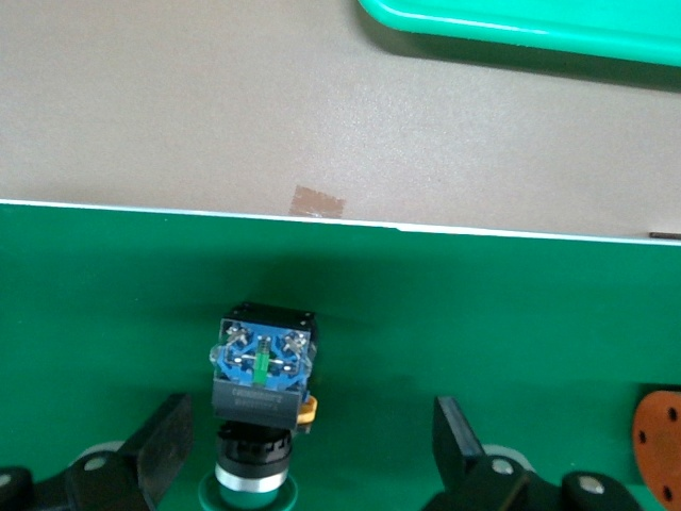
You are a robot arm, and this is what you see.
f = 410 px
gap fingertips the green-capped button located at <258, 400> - 1 inch.
